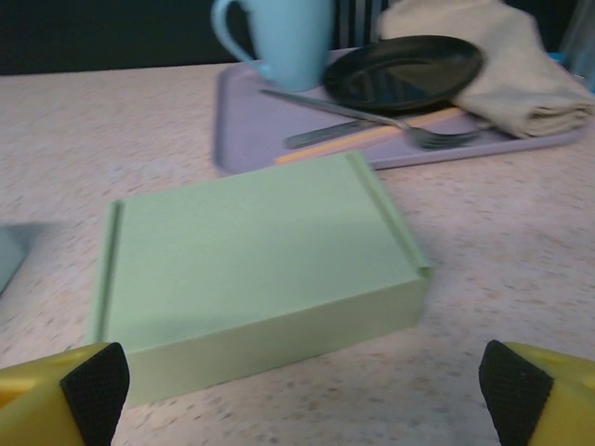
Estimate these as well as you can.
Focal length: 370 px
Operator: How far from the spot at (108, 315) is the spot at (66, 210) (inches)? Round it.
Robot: 6 inches
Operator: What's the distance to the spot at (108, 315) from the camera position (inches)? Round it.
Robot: 6 inches
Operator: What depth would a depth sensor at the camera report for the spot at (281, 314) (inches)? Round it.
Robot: 6 inches
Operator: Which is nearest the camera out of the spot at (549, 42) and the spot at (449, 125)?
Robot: The spot at (449, 125)
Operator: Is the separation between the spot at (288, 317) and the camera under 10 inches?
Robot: Yes
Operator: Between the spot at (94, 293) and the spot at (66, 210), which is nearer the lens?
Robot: The spot at (94, 293)
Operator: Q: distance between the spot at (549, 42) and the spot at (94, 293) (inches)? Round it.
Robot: 21 inches
